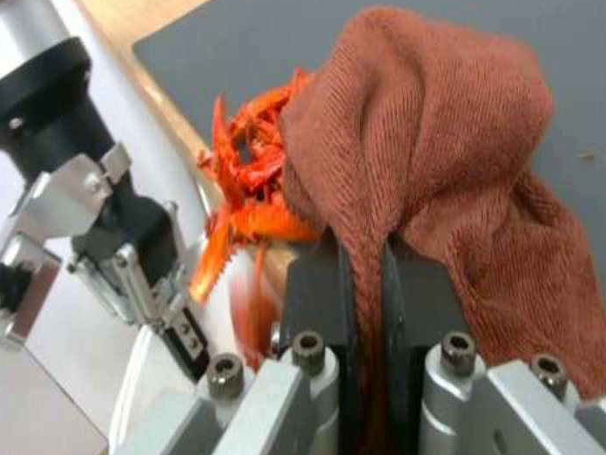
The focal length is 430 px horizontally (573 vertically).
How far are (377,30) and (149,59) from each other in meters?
0.257

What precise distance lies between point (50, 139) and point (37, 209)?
30mm

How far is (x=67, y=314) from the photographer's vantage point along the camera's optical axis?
2.999ft

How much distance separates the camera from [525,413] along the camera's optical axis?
66 millimetres

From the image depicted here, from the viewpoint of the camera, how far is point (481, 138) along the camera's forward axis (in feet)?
0.442

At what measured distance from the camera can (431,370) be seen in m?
0.082

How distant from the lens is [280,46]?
303 millimetres

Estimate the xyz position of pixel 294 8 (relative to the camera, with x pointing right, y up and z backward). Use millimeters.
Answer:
(-6, 129, -337)

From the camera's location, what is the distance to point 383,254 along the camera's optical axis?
0.116m

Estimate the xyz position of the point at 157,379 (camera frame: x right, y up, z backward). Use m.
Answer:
(-0.097, -0.077, -0.288)

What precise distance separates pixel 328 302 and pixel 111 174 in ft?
0.664

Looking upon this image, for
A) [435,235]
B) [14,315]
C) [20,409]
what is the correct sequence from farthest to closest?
[20,409]
[14,315]
[435,235]

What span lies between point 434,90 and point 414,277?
58 mm

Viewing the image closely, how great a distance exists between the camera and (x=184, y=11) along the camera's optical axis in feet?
1.311

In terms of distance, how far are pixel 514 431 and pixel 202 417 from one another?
0.177 ft

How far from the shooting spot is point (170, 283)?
284 mm

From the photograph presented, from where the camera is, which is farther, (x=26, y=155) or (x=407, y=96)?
(x=26, y=155)

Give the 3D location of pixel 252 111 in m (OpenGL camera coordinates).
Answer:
(-0.028, 0.049, -0.245)

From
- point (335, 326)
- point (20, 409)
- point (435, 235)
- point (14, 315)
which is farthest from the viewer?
point (20, 409)

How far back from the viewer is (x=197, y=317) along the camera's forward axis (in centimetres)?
31.3

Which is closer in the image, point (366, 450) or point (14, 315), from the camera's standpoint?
point (366, 450)

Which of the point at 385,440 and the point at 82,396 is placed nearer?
the point at 385,440
